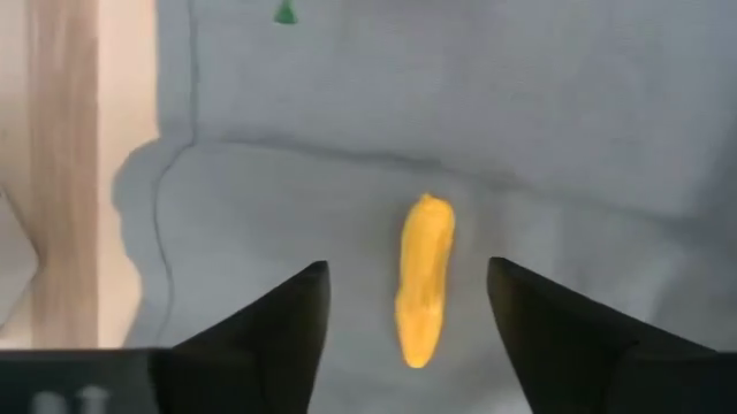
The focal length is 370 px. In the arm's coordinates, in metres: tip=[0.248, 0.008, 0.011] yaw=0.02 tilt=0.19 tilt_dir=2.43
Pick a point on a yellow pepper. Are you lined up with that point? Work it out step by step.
Yellow pepper: pixel (423, 280)
Going straight down, the gripper lands at: (409, 262)
Error right in the picture ≈ 0.005 m
Error up in the picture ≈ -0.006 m
Picture right, in the arm's axes = (cos(yaw), sin(yaw)) = (cos(0.02), sin(0.02)) = (1.000, 0.020)
Picture up, in the arm's axes = (-sin(yaw), cos(yaw)) = (-0.020, 1.000)
Move = error right · picture right + error up · picture up = 0.005 · (1.000, 0.020) + (-0.006) · (-0.020, 1.000) = (0.005, -0.006) m
New position = tip + move = (0.248, 0.008) + (0.005, -0.006) = (0.253, 0.002) m
Length of the move = √(0.005² + (-0.006)²) = 0.008 m
Lined up (within 0.02 m)? 0.008 < 0.02, so yes
